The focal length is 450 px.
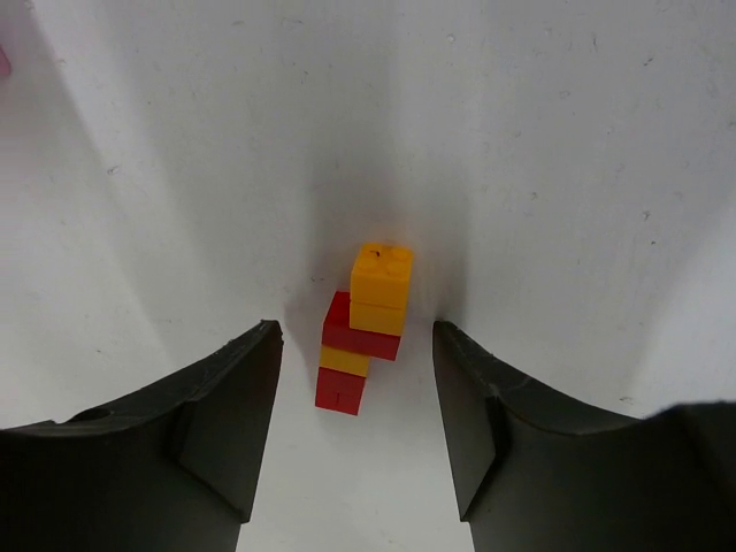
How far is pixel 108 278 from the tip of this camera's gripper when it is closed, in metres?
0.093

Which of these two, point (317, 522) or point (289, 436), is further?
point (317, 522)

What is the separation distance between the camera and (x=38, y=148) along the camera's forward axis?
0.444 feet

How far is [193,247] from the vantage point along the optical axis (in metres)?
0.147

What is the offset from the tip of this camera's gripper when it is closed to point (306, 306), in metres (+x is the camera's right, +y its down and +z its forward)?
(-0.016, -0.008, 0.004)

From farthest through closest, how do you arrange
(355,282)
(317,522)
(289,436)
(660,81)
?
(317,522) > (289,436) > (355,282) > (660,81)

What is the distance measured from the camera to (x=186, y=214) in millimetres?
140

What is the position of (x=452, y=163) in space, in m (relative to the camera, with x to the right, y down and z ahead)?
(0.021, -0.030, 0.115)

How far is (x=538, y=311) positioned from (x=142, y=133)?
5.00 inches

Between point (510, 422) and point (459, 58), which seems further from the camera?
point (459, 58)

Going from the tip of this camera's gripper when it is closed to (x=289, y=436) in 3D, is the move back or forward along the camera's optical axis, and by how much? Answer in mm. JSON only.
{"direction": "forward", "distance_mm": 54}

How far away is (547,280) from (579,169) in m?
0.034

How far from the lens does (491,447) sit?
0.077 meters

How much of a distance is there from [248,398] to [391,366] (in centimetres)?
6.3

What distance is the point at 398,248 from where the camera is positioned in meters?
0.131

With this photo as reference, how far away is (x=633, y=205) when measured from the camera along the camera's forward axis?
0.113 meters

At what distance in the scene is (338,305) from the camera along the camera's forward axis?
14.0 centimetres

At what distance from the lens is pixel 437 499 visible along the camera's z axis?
0.698 feet

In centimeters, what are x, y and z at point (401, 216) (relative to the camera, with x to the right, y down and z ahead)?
(0.9, -1.8, 12.7)

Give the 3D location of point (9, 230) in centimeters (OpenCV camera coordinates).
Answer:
(-12.8, -1.8, 15.8)

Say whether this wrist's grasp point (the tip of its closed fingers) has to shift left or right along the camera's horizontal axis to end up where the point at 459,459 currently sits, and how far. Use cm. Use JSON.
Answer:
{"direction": "right", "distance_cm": 2.7}

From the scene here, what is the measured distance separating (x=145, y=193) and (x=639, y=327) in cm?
15.6

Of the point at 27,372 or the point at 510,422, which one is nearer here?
the point at 510,422

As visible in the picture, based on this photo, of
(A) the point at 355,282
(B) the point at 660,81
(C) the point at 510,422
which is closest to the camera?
(C) the point at 510,422

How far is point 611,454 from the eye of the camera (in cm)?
4.5

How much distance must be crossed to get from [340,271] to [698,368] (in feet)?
0.381

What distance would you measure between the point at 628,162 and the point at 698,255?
35mm
